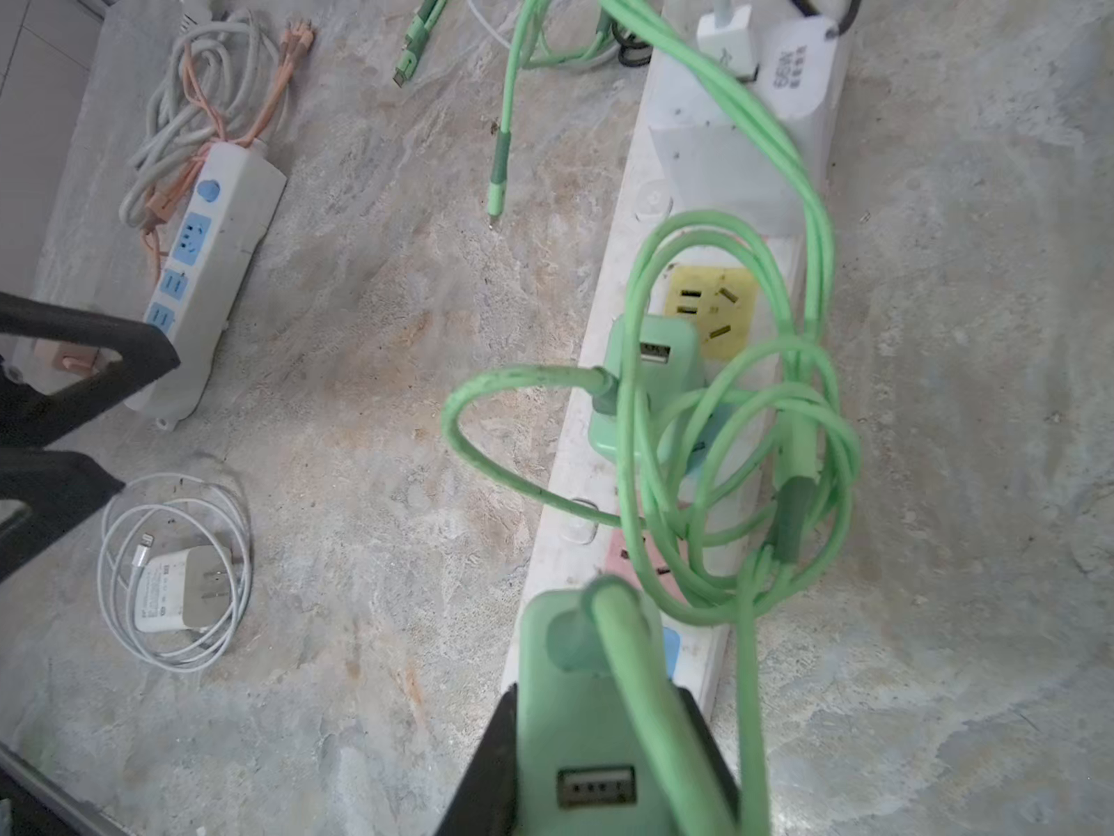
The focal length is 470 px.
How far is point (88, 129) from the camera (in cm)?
51.4
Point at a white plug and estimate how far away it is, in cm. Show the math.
Location: (724, 36)
Endpoints: (697, 40), (755, 40)
Size in the image = 755 - 697 = 58 px
Physical size ≈ 1.5 cm
Distance from the camera = focal length · physical size / size in the image = 470 · 1.5 / 58 = 12.2 cm
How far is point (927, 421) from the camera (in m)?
0.172
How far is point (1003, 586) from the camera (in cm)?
15.6
